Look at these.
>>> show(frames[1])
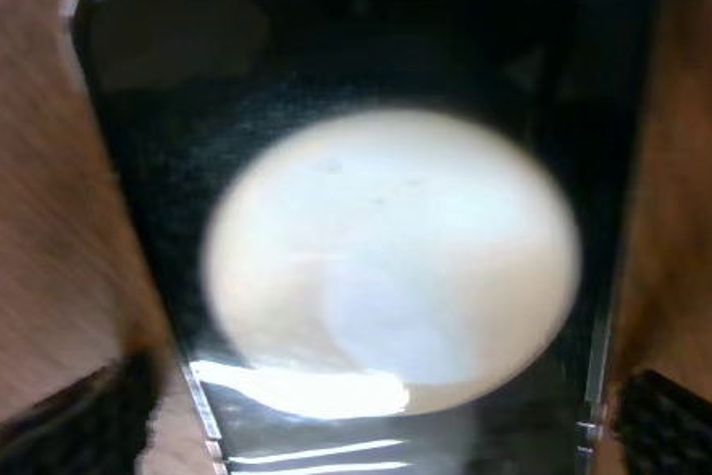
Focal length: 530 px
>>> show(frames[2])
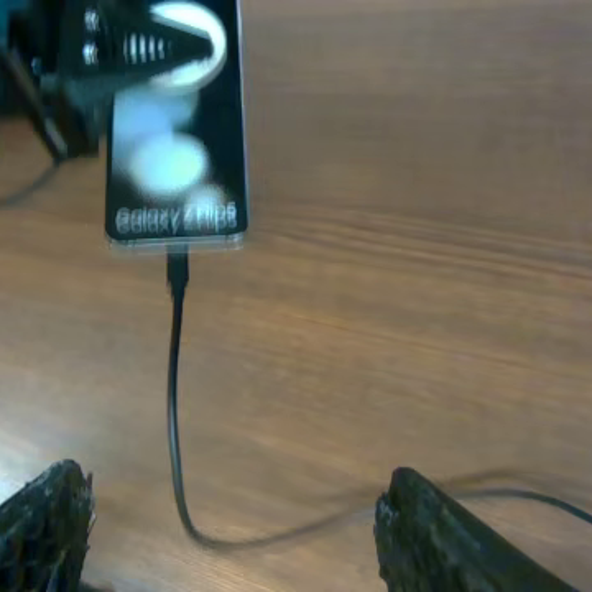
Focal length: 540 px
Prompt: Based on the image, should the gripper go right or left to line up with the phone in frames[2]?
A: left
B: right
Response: A

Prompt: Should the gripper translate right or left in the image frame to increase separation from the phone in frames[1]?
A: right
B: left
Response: B

